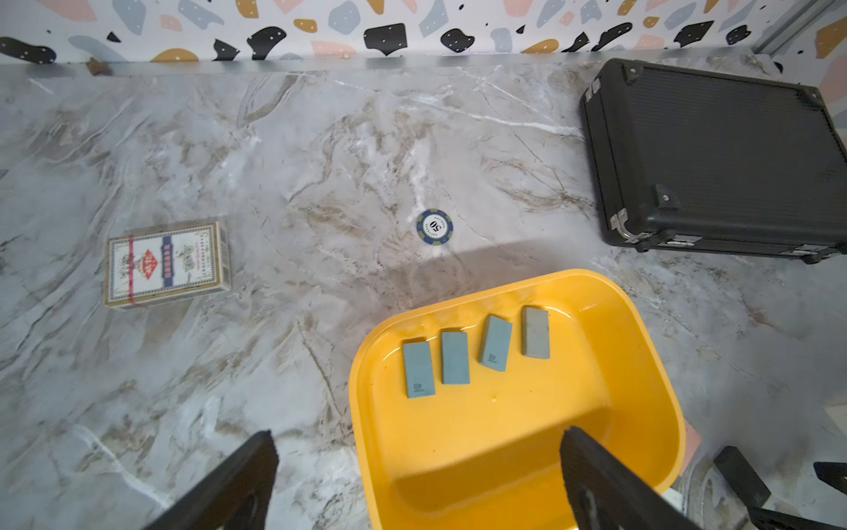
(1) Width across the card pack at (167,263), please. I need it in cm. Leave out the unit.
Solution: 6.1
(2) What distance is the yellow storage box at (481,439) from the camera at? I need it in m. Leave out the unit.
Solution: 0.264
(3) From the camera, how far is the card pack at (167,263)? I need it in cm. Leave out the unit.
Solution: 26.0
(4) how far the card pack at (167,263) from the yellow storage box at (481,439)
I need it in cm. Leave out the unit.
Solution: 31.1
